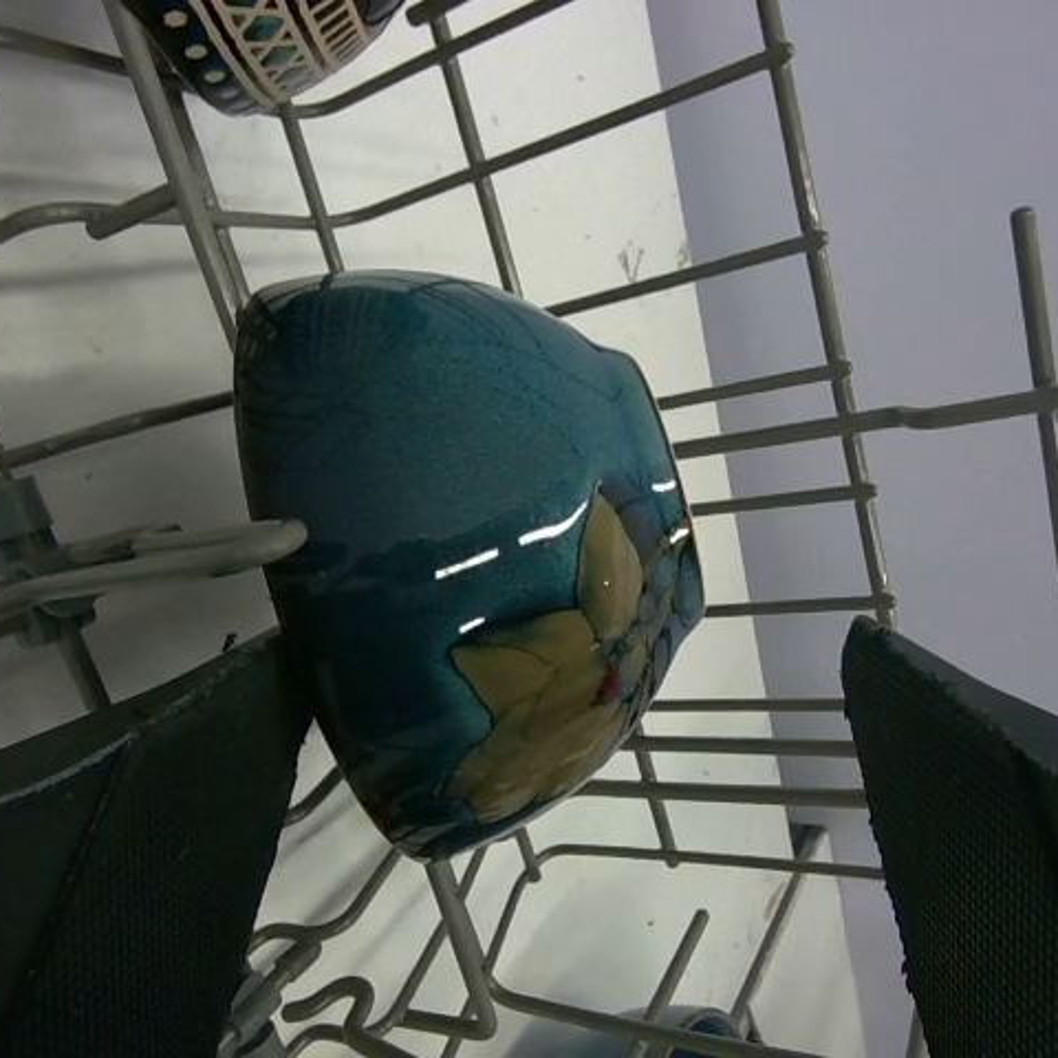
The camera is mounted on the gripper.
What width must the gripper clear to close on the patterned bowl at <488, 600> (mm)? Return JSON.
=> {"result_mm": 75}
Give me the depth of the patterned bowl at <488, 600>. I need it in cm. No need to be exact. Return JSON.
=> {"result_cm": 13}
